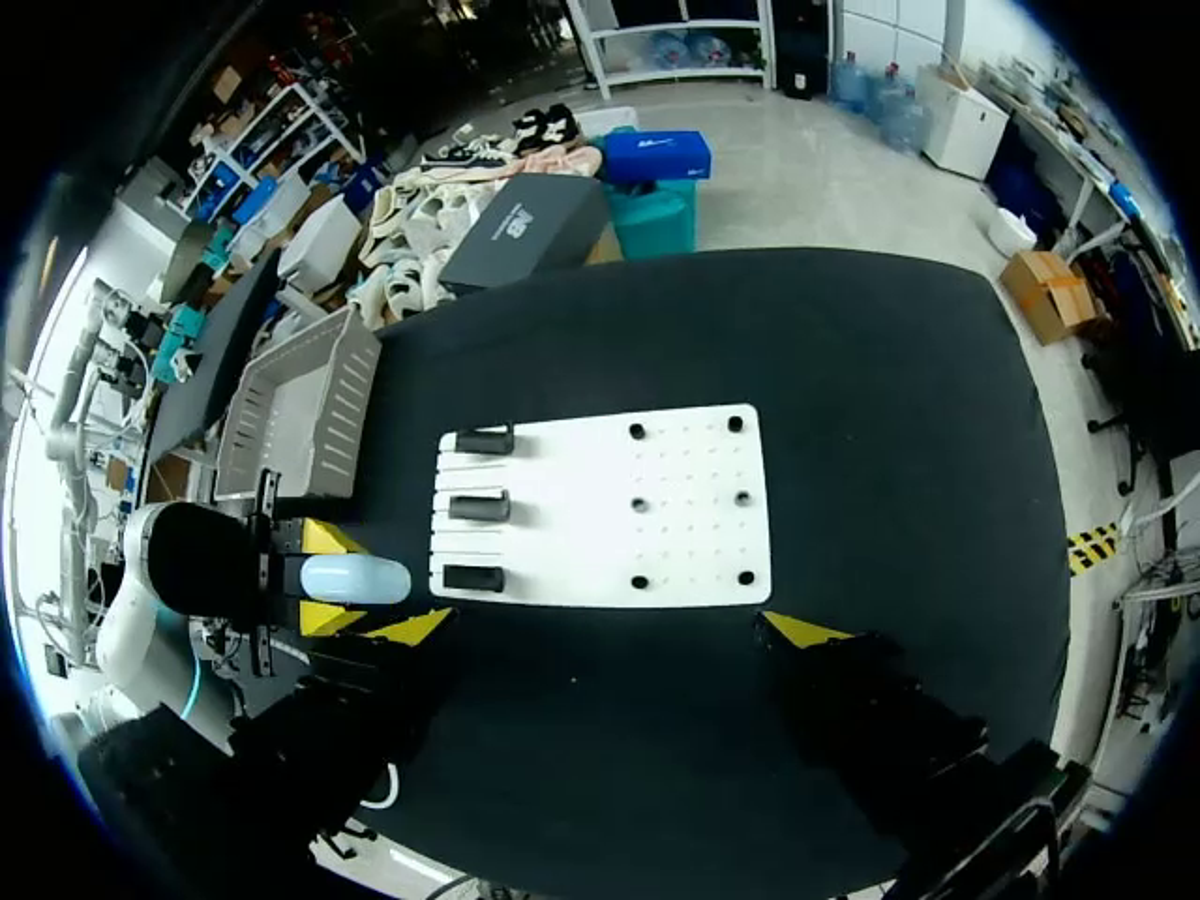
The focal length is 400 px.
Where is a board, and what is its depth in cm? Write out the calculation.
Pixel: (674, 488)
Opposite edges: (592, 416), (602, 607)
Span in the image = sqrt((602 - 592)^2 + (607 - 416)^2) = 191 px
True span ≈ 15.9 cm
Depth = focal length * true span / span in the image = 400 * 15.9 / 191 = 33.3 cm
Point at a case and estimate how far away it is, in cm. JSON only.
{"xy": [360, 580], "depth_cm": 14.3}
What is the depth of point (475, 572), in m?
0.298
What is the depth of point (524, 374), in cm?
38.0
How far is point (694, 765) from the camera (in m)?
0.251
